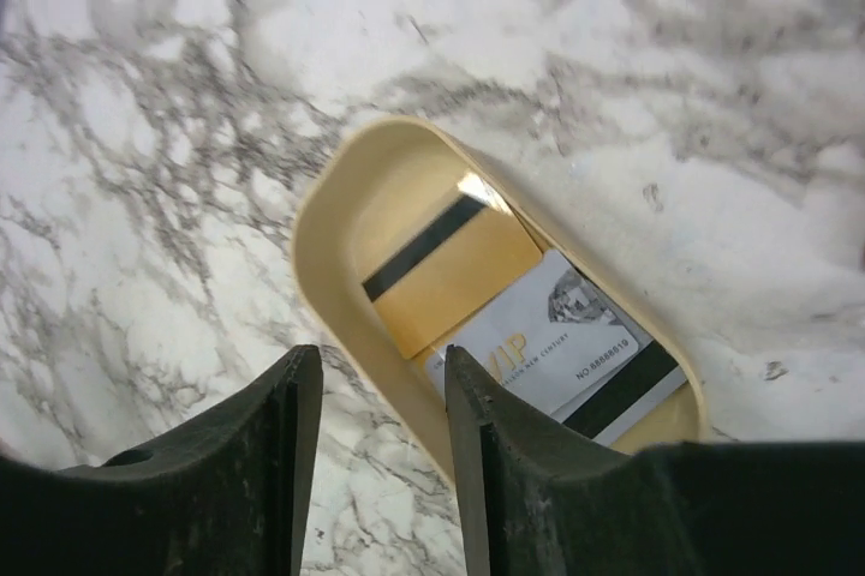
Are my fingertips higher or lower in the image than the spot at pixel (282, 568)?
higher
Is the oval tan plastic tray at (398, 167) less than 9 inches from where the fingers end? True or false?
true
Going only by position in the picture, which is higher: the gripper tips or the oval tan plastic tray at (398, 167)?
the oval tan plastic tray at (398, 167)
